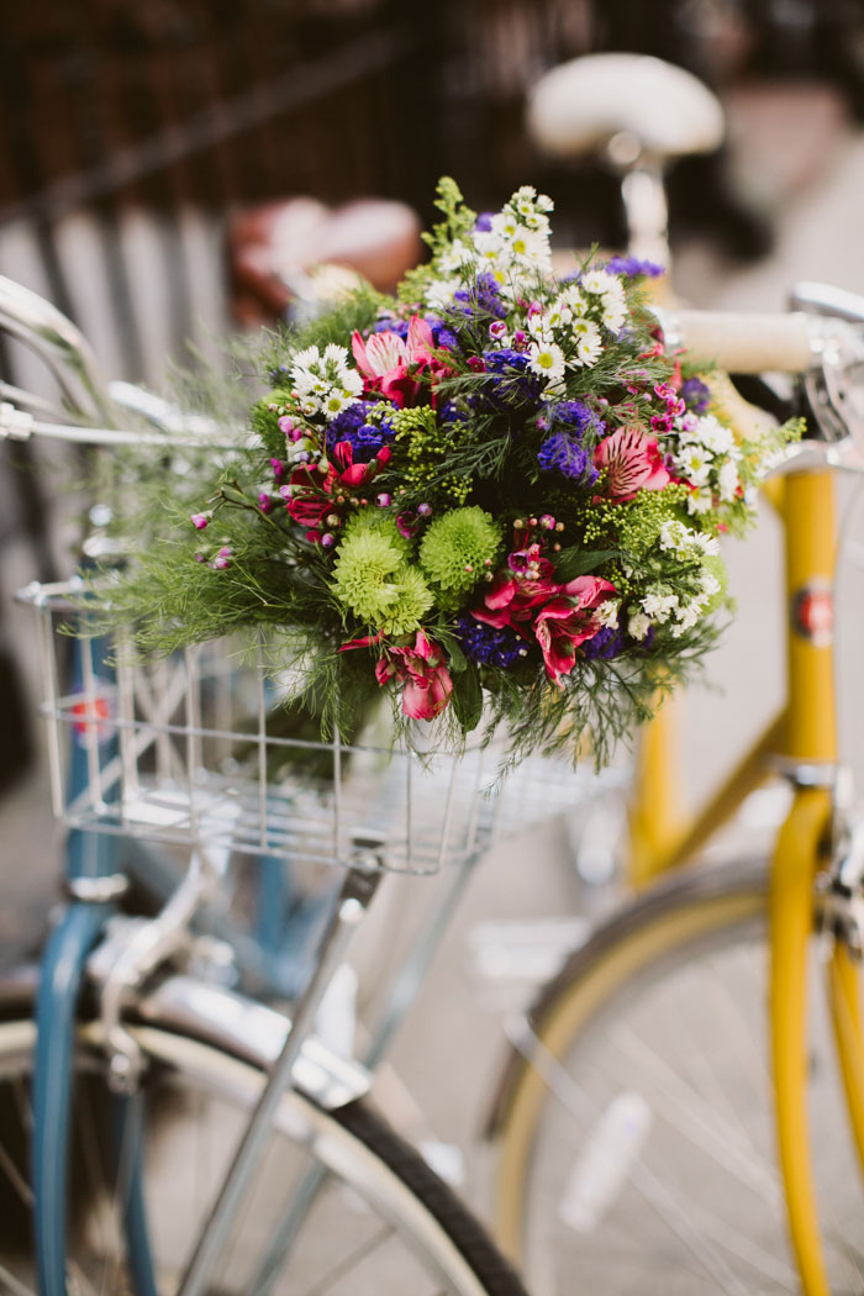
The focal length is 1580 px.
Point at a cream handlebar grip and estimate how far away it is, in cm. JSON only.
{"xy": [747, 340], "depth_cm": 94.3}
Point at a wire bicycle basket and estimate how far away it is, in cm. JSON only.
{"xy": [245, 767], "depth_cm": 105.3}
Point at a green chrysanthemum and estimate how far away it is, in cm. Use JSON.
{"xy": [380, 575], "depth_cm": 78.7}
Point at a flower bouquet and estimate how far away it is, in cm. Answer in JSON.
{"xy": [470, 496], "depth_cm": 80.5}
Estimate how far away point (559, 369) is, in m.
0.781
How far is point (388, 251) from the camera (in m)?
1.441
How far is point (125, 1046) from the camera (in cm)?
104.3
